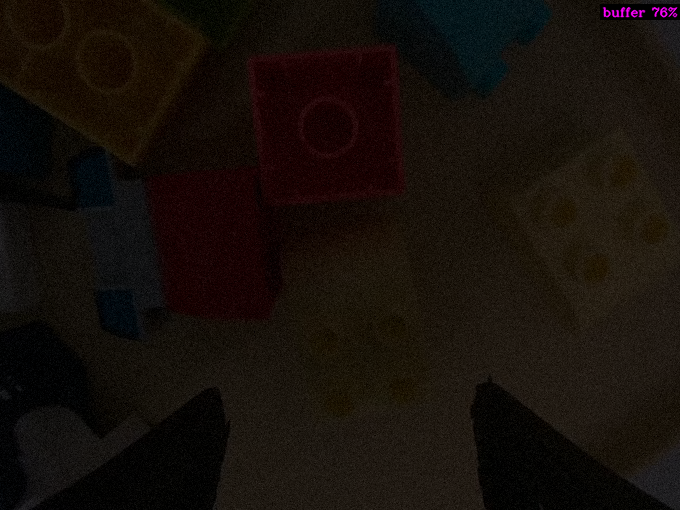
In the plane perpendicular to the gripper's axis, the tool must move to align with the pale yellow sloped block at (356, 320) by 0.1cm to the right and 1.5cm up.
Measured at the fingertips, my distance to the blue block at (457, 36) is 8.5cm.
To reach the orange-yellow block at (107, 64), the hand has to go left.
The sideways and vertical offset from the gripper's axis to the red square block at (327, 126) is 0.5cm to the left and 5.8cm up.
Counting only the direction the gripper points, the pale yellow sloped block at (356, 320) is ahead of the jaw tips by 1.4cm.
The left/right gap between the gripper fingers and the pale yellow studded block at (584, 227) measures 5.8cm to the right.
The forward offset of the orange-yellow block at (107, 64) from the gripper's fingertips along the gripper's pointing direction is 3.2cm.
